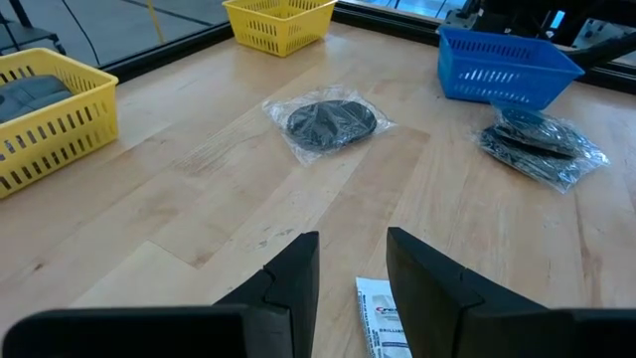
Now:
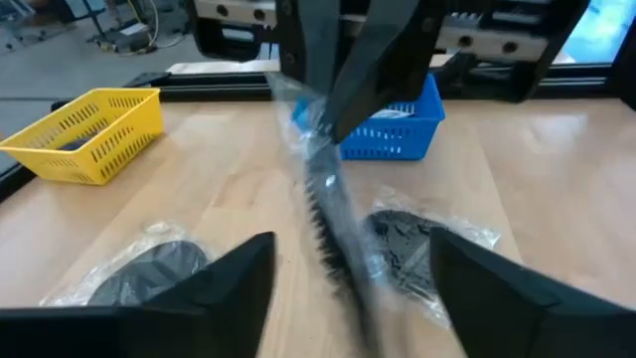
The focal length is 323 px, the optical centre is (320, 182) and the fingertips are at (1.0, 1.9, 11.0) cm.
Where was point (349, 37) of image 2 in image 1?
out of view
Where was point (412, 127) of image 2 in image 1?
[545, 78]
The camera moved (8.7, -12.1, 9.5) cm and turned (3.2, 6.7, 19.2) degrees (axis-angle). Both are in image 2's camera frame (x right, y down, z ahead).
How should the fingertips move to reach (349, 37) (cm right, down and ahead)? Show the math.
In image 1: out of view, so can't triangulate
Depth ≈ 12.0 cm
Right of the camera = (x − centre x) × depth ÷ focal length = (349 − 320) × 12.0 ÷ 323 = 1.1 cm
Down from the camera = (y − centre y) × depth ÷ focal length = (37 − 182) × 12.0 ÷ 323 = -5.4 cm
From the fingertips = (right, down, depth) − fingertips = (1.1, -5.4, 12.0) − (1.0, 1.9, 11.0) = (0.1, -7.3, 1.0) cm
Is that point where the fingertips would close? no
